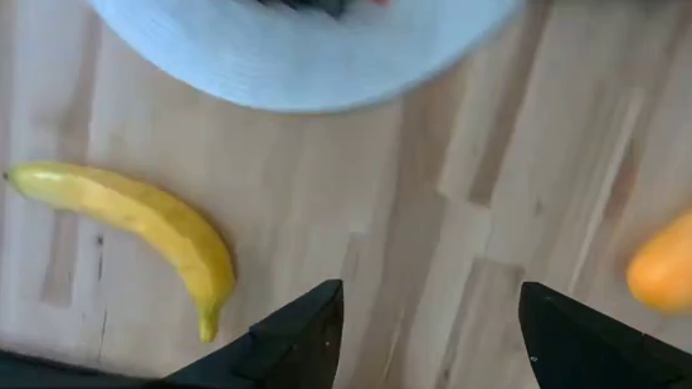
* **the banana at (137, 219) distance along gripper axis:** 175mm
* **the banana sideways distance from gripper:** 199mm left
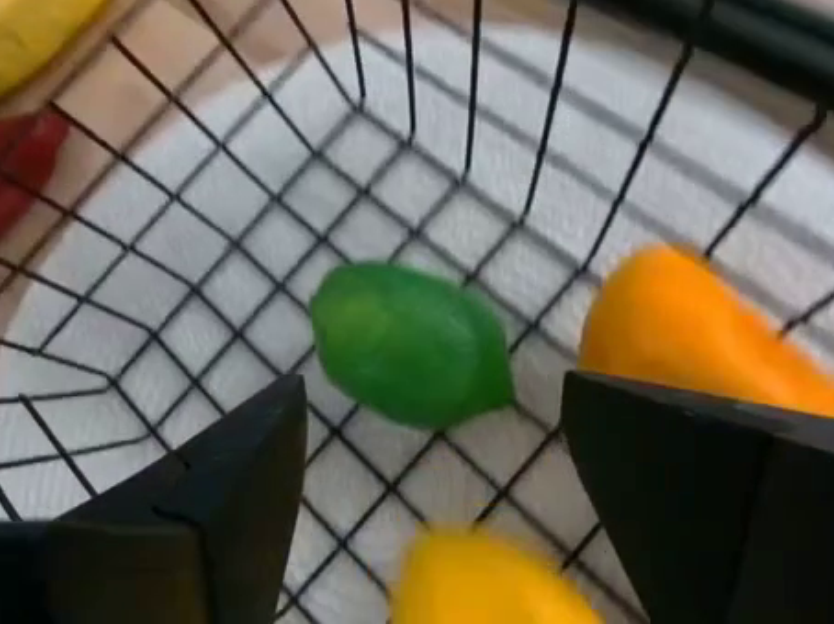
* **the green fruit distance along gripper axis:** 67mm
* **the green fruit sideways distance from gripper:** 3mm left
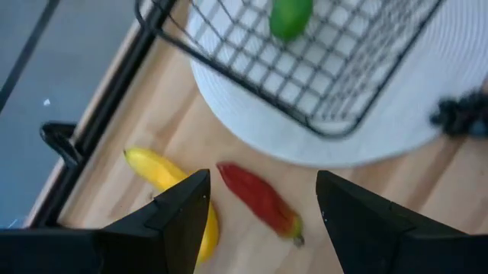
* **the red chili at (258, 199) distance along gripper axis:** 154mm
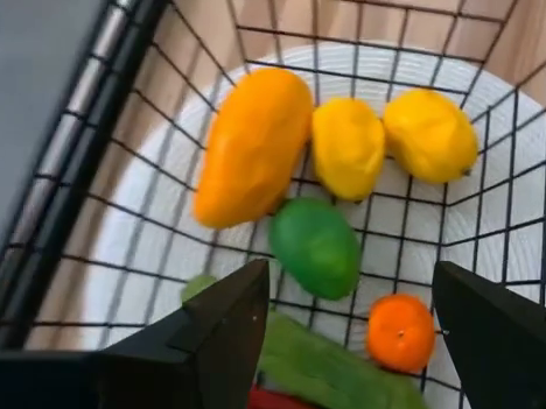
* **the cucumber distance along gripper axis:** 68mm
